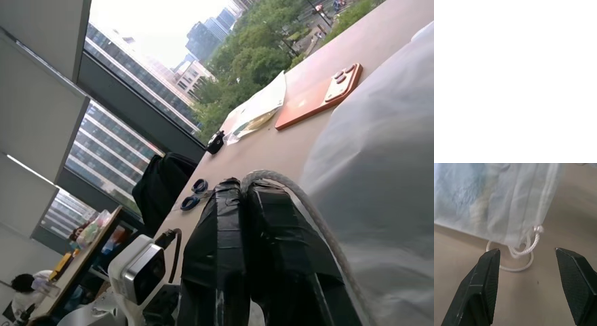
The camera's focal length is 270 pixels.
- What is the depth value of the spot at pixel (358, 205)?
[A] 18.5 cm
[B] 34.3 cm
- A
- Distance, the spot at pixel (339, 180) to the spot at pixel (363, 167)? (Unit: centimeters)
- 2.0 cm
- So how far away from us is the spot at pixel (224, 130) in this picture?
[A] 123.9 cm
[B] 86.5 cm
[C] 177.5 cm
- B
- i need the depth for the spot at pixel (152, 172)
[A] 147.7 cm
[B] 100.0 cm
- B
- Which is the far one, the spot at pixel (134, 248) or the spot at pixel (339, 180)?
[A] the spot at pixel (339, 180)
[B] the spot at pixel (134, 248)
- B
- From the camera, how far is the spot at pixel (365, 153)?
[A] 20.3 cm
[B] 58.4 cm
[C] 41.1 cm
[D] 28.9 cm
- A
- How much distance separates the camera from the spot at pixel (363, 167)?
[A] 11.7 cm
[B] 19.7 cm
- B
